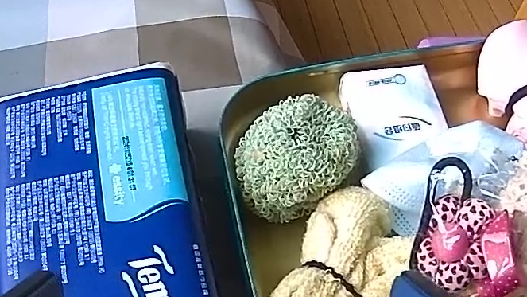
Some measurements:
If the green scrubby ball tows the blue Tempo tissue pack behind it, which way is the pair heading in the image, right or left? Right
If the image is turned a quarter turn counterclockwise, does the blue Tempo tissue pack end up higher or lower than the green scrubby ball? Lower
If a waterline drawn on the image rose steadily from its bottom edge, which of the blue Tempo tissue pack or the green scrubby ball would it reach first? The blue Tempo tissue pack
